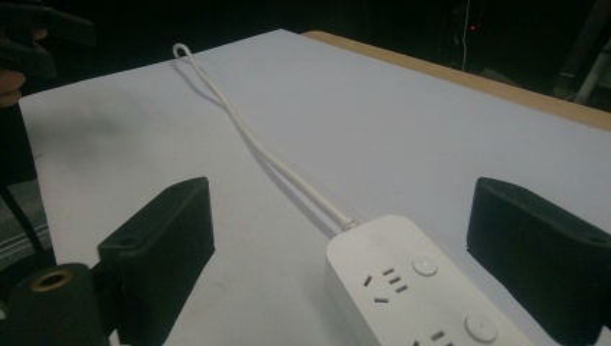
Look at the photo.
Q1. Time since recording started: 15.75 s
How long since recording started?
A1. It has been 15.75 s since recording started.

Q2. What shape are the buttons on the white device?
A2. Round, like discs

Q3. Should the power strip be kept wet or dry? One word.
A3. Dry

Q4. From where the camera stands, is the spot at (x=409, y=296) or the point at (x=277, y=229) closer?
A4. spot at (x=409, y=296)

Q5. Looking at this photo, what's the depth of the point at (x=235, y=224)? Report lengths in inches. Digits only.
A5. 10.2

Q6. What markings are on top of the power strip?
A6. It has groups of dark, narrow socket slots, some of them slanted.

